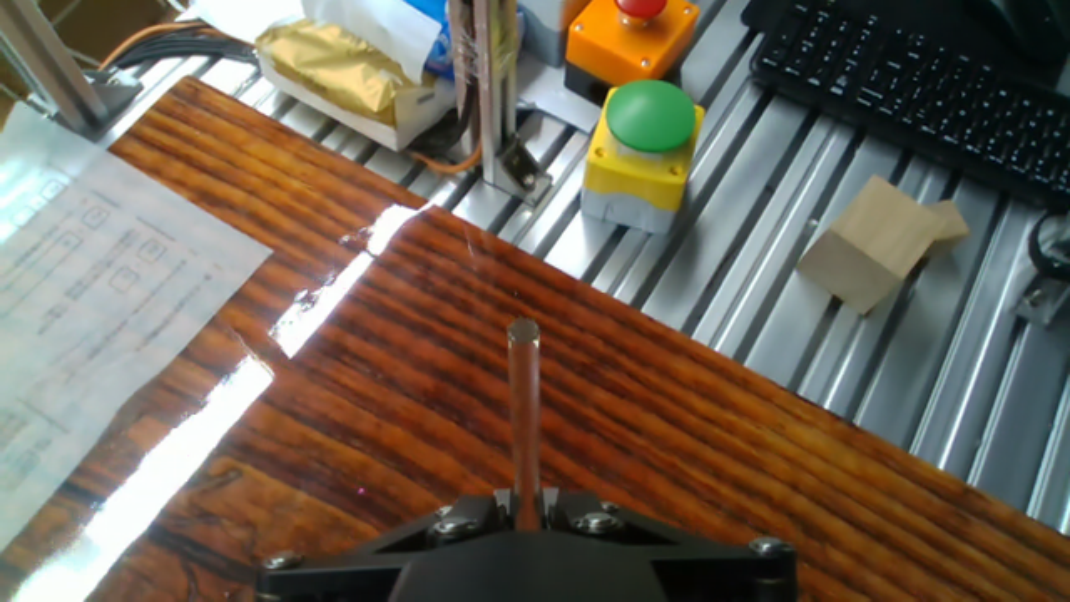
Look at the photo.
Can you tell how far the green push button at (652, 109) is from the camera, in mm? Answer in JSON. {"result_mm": 505}
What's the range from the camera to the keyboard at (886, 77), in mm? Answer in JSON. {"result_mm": 619}
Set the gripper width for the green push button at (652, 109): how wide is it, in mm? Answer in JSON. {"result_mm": 58}
